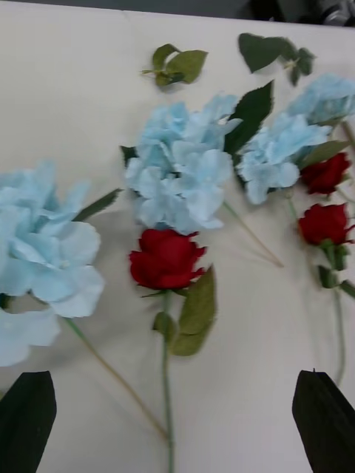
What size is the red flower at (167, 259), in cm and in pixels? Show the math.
True span ~ 7.0 cm
Endpoints: (129, 259), (198, 259)
Apparent span = 198 - 129 = 69 px
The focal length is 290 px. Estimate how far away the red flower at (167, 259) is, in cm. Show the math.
Depth = focal length * true span / apparent span = 290 * 7.0 / 69 = 29.4 cm
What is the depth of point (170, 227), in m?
0.298
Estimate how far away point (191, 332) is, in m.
0.296
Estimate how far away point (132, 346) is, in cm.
30.8
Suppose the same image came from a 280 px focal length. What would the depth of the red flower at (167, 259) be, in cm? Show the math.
Depth = focal length * true span / apparent span = 280 * 7.0 / 69 = 28.4 cm
